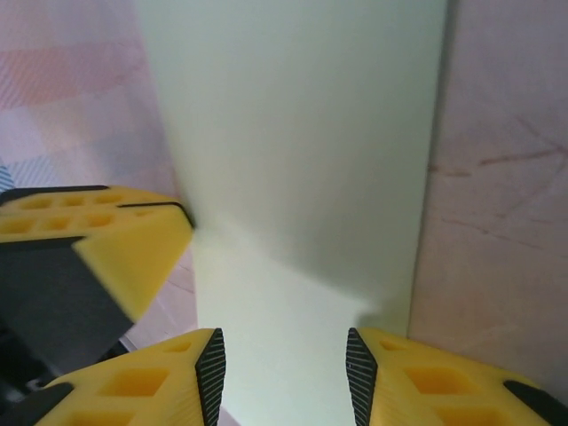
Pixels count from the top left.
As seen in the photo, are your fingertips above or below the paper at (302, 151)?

Below

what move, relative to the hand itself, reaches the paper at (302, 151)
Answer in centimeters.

Right by 0.4 centimetres; up by 5.0 centimetres; forward by 1.1 centimetres

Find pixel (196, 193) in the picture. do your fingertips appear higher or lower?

Lower

